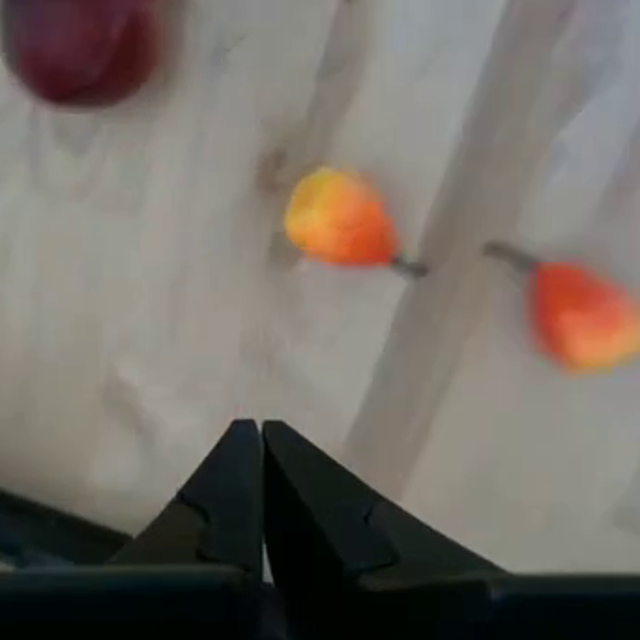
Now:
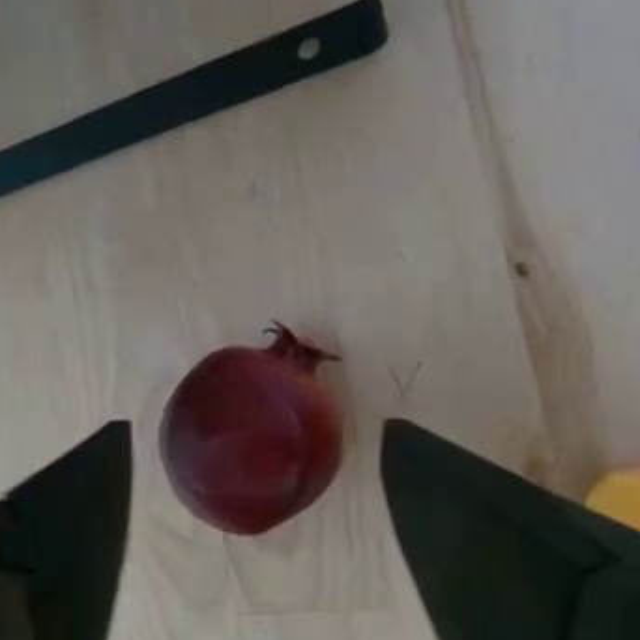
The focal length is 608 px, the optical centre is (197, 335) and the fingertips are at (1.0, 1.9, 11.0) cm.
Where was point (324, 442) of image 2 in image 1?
[139, 50]
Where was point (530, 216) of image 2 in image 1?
out of view
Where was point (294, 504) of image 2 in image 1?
[95, 92]
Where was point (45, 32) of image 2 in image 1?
out of view
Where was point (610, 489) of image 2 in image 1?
[308, 180]
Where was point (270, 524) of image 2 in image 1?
[69, 101]
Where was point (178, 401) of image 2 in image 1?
out of view
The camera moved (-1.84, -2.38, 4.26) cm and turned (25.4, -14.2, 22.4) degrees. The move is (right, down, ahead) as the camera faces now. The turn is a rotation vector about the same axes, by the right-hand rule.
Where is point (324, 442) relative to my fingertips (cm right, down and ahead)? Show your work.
In image 1: (139, 50)
Lens distortion: small
Without the rotation = (139, 50) rotated by (-25.4, 14.2, -22.4) degrees = (243, 344)
Disparity in y = 344 − 442 = -98 px
Pixels from centre = 344 − 335 = 9 px
Depth = (focal length × move down − pixels from centre × move ahead) / disparity = (608 × (-2.38) − 9 × 4.26) / (-98) = (-1447.04 − 38.34) / (-98) = -1485.38 / (-98) = 15.2 cm
Right of the camera = (x − centre x) × depth / focal length = (324 − 197) × 15.2 / 608 = 3.2 cm
Down from the camera = (y − centre y) × depth / focal length = (442 − 335) × 15.2 / 608 = 2.7 cm
Offset = (right, down, depth) − fingertips = (3.2, 2.7, 15.2) − (1.0, 1.9, 11.0) = (2.2, 0.8, 4.2) cm
Would closing now pinch that exact spot? no
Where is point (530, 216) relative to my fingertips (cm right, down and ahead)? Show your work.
In image 1: out of view, so can't triangulate
Depth ≈ 15.9 cm
Right of the camera = (x − centre x) × depth / focal length = (530 − 197) × 15.9 / 608 = 8.7 cm
Down from the camera = (y − centre y) × depth / focal length = (216 − 335) × 15.9 / 608 = -3.1 cm
Offset = (right, down, depth) − fingertips = (8.7, -3.1, 15.9) − (1.0, 1.9, 11.0) = (7.7, -5.0, 4.9) cm
Would closing now pinch that exact spot? no
